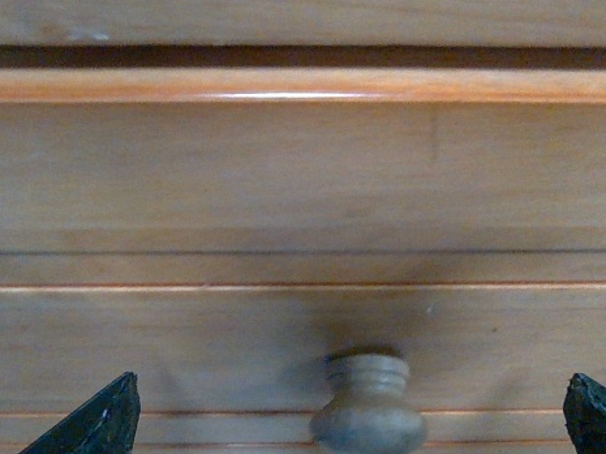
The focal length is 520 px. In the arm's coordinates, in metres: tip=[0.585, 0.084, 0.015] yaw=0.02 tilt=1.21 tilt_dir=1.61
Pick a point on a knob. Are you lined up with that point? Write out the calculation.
Knob: at (368, 407)
Where the gripper would land if lowered vertically: (339, 386)
Gap right in the image ≈ 0.006 m
Gap up in the image ≈ -0.003 m
Image right, in the arm's axes = (cos(yaw), sin(yaw)) = (cos(0.02), sin(0.02)) = (1.000, 0.020)
Image up, in the arm's axes = (-sin(yaw), cos(yaw)) = (-0.020, 1.000)
Move = gap right * image right + gap up * image up = 0.006 * (1.000, 0.020) + (-0.003) * (-0.020, 1.000) = (0.006, -0.003) m
Target = tip + move = (0.585, 0.084) + (0.006, -0.003) = (0.591, 0.081) m
Length of the move = sqrt(0.006^2 + (-0.003)^2) = 0.007 m
Lined up (within 0.02 m)? 0.007 < 0.02, so yes
